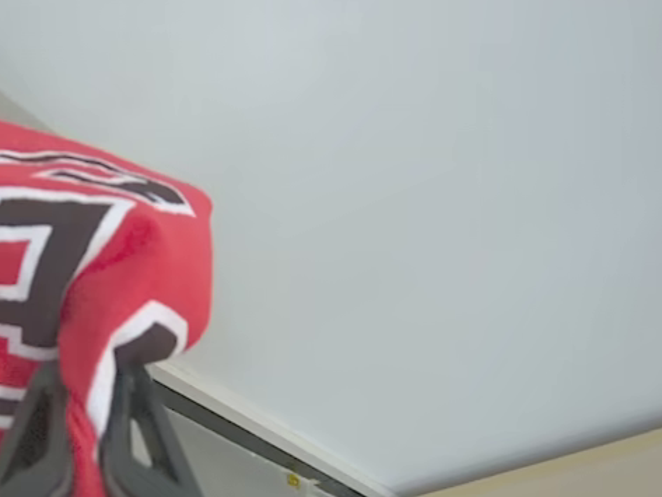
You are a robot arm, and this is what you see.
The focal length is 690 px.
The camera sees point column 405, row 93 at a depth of 55.0 centimetres.
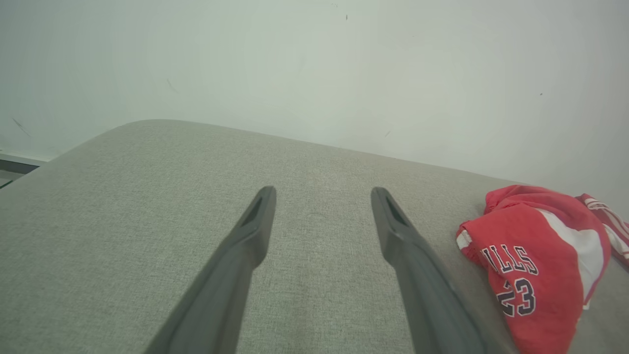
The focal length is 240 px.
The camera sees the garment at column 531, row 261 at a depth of 19.7 centimetres.
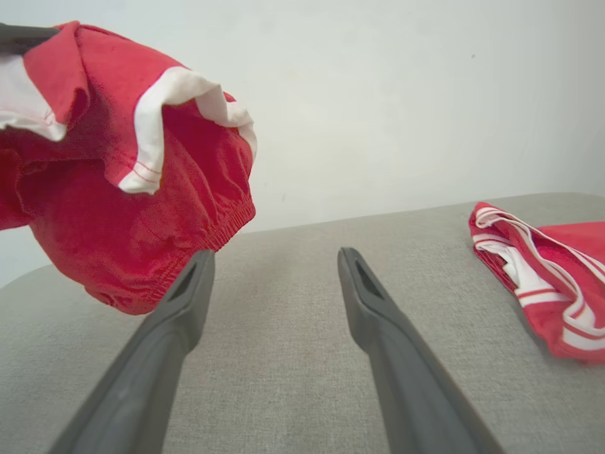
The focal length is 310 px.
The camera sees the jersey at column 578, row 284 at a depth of 22.0 centimetres.
